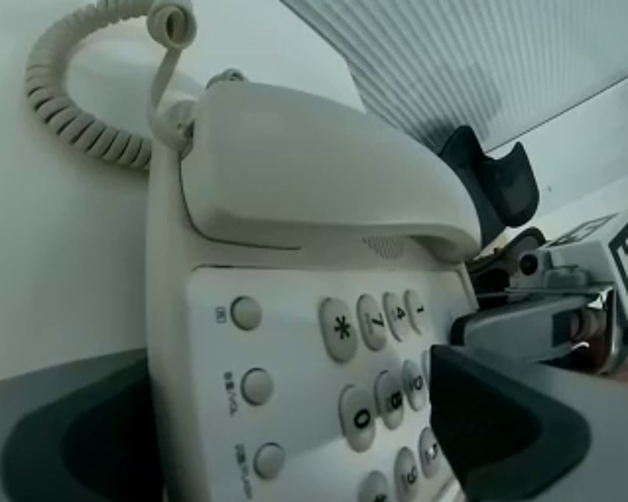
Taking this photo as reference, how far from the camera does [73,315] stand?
0.094m

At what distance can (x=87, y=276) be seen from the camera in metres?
0.101

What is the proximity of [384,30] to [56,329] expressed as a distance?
605 millimetres

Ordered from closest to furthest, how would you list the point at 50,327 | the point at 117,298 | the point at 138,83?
1. the point at 50,327
2. the point at 117,298
3. the point at 138,83

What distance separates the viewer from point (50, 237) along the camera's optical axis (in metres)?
0.093

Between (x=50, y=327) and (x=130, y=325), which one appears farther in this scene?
(x=130, y=325)

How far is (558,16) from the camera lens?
16.32 inches

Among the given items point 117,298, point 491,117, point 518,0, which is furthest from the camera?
point 491,117

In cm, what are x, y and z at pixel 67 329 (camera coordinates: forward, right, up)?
(9.1, -9.0, -3.1)

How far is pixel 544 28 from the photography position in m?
0.450

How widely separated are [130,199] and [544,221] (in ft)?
8.315

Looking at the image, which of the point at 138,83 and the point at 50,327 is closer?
the point at 50,327

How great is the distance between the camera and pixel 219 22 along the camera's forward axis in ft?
0.671

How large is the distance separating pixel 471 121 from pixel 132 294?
36.87 inches

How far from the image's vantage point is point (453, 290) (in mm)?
159

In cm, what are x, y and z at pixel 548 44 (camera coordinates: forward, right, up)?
(49.4, 56.5, 47.4)

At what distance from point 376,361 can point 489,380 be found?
3.8 cm

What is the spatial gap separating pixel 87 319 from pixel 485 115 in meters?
0.978

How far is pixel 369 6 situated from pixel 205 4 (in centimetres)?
33.7

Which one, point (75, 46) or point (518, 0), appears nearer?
point (75, 46)

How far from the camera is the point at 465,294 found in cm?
16.9

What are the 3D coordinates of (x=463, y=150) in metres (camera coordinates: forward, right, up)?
(0.771, 0.434, 0.282)

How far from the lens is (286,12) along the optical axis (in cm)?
31.5
